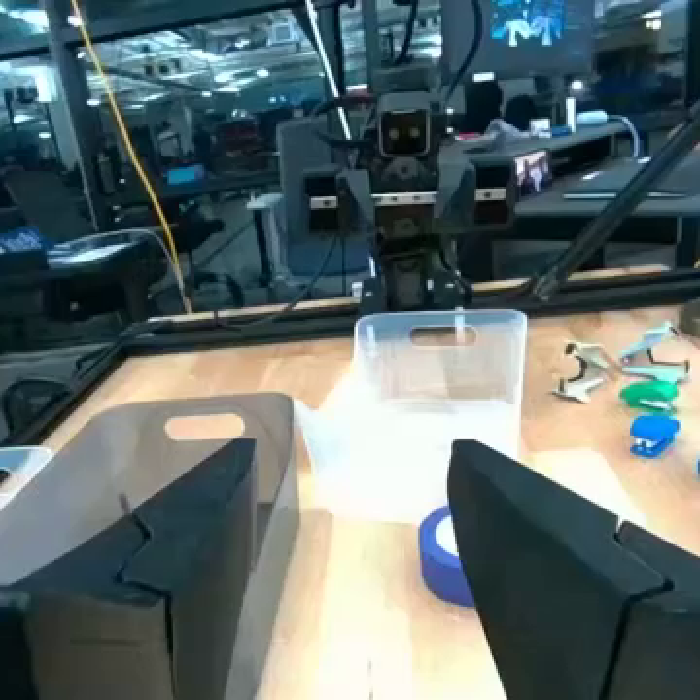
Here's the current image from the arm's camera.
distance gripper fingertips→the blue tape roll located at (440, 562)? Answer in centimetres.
about 26.5 cm

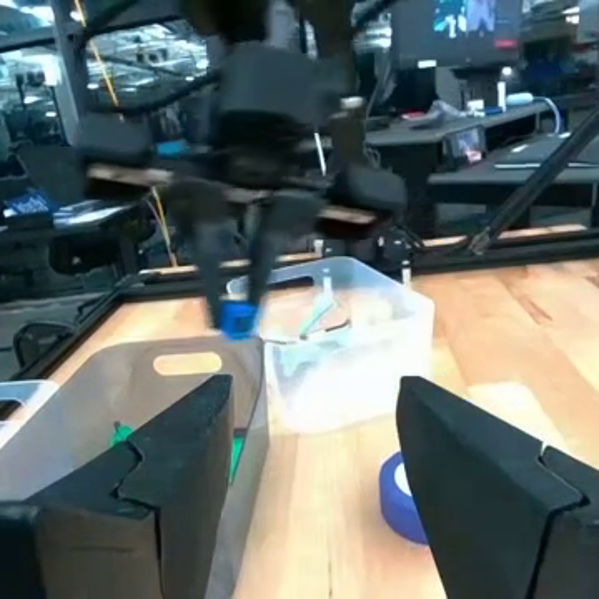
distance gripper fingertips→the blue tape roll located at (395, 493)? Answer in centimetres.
about 24.6 cm

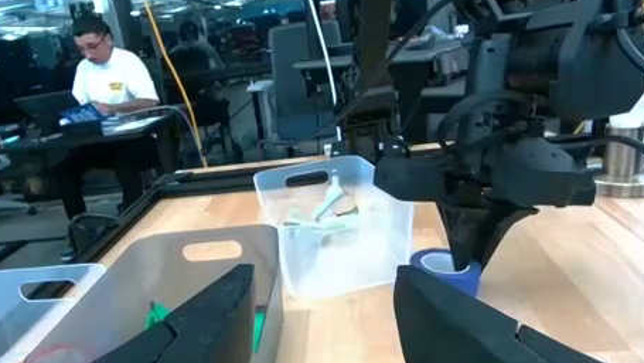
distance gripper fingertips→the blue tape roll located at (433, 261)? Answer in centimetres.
about 35.3 cm

